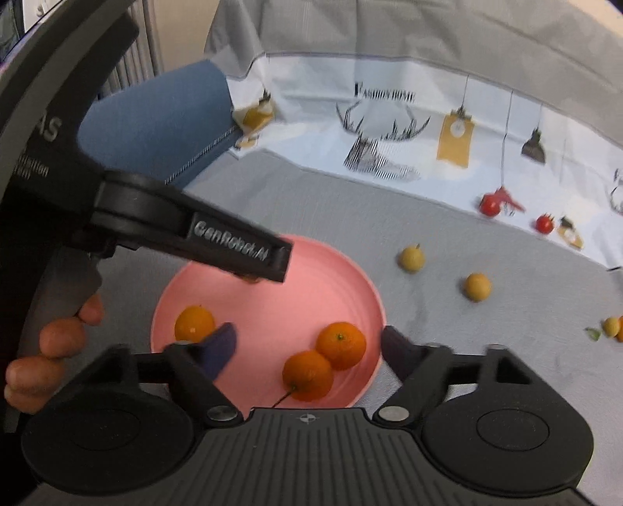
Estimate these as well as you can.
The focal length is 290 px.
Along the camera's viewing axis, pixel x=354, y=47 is 43.1 centimeters out.
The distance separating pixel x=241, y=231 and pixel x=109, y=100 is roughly 42.1 centimeters.
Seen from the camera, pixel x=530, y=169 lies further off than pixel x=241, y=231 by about 30.1 centimeters.
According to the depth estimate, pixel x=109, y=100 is 31.9 centimeters from the camera.
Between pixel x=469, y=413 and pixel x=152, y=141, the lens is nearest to pixel x=469, y=413.
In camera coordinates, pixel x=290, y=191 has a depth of 40.1 centimeters.
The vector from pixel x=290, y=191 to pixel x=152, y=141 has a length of 20.7 centimeters.
